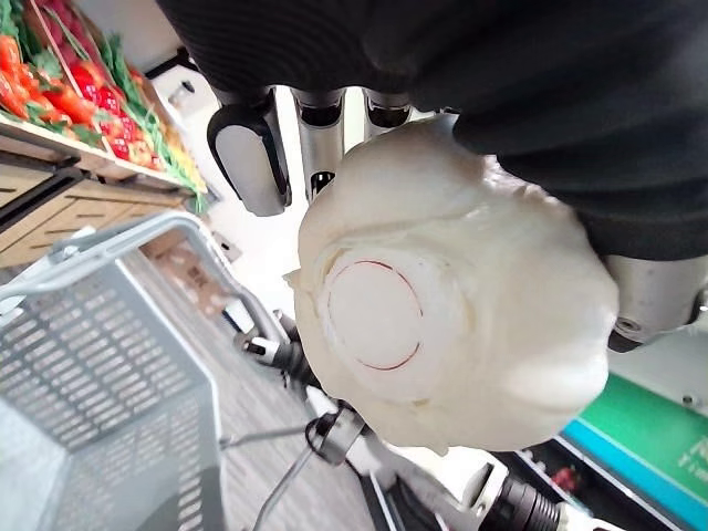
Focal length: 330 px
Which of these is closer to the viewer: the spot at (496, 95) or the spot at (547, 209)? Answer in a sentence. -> Comparing the spot at (496, 95) with the spot at (547, 209), the nearer to the camera is the spot at (496, 95).
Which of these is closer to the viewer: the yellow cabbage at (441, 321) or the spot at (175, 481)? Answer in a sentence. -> Comparing the yellow cabbage at (441, 321) with the spot at (175, 481), the nearer to the camera is the yellow cabbage at (441, 321).
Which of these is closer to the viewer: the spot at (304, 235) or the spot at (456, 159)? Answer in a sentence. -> Comparing the spot at (304, 235) with the spot at (456, 159), the nearer to the camera is the spot at (456, 159).
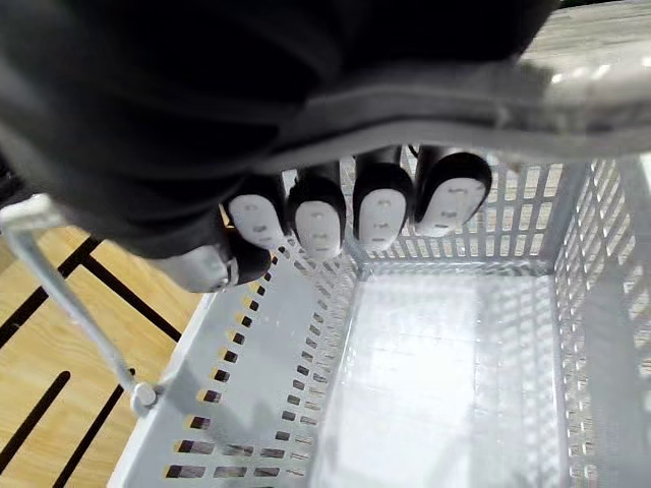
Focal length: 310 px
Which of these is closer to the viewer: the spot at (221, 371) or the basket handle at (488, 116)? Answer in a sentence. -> Comparing the spot at (221, 371) with the basket handle at (488, 116), the nearer to the camera is the basket handle at (488, 116).
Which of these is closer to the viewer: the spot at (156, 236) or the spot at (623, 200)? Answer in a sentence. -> Comparing the spot at (156, 236) with the spot at (623, 200), the nearer to the camera is the spot at (156, 236).
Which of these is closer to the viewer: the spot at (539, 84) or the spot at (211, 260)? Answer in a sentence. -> Comparing the spot at (539, 84) with the spot at (211, 260), the nearer to the camera is the spot at (539, 84).
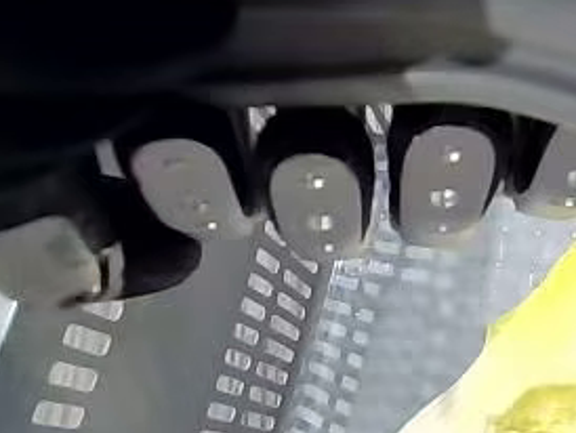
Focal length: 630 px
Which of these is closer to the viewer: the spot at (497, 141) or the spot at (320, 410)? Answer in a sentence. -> Comparing the spot at (497, 141) with the spot at (320, 410), the nearer to the camera is the spot at (497, 141).
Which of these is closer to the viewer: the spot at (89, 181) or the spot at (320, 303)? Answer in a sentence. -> Comparing the spot at (89, 181) with the spot at (320, 303), the nearer to the camera is the spot at (89, 181).
